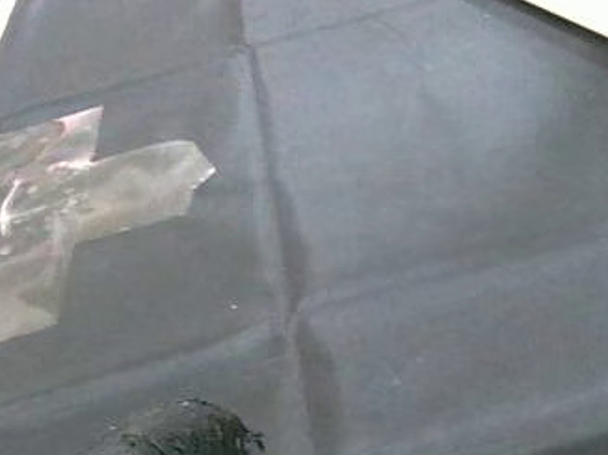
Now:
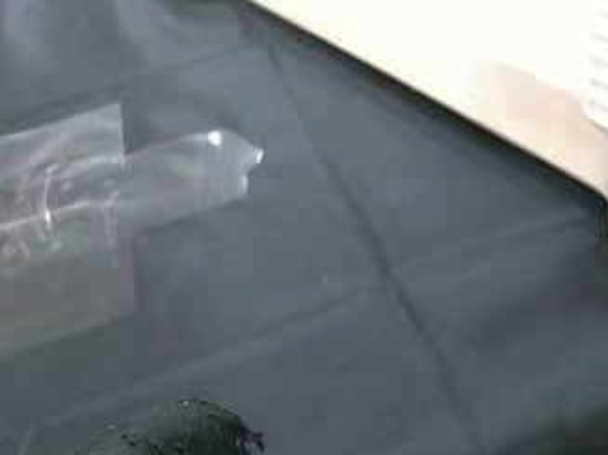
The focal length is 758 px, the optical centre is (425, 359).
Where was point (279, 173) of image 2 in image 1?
[225, 190]
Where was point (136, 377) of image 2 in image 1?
[38, 394]
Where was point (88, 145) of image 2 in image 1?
[62, 150]
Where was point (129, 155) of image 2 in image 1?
[94, 162]
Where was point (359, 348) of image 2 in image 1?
[246, 384]
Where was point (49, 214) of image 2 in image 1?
[8, 218]
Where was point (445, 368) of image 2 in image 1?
[319, 415]
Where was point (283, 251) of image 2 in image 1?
[204, 274]
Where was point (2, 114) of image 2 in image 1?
out of view
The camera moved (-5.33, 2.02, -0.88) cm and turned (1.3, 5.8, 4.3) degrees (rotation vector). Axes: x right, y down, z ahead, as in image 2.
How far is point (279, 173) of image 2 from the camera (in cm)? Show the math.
In image 1: (225, 190)
Lens distortion: small
With the camera's turn undone = (225, 190) rotated by (-1.3, -5.8, -4.3) degrees = (130, 221)
Shift in x = 130 - 279 = -149 px
Pixels from centre = 130 - 425 = -295 px
Depth = (focal length * move right - pixels from centre * move ahead) / shift = (758 * (-5.33) - (-295) * (-0.88)) / (-149) = (-4040.14 - 259.6) / (-149) = -4299.74 / (-149) = 28.9 cm
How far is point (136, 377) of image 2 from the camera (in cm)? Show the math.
In image 1: (38, 394)
Lens distortion: small
With the camera's turn undone = (38, 394) rotated by (-1.3, -5.8, -4.3) degrees = (-60, 448)
Shift in x = -60 - 136 = -196 px
Pixels from centre = -60 - 425 = -485 px
Depth = (focal length * move right - pixels from centre * move ahead) / shift = (758 * (-5.33) - (-485) * (-0.88)) / (-196) = (-4040.14 - 426.8) / (-196) = -4466.94 / (-196) = 22.8 cm
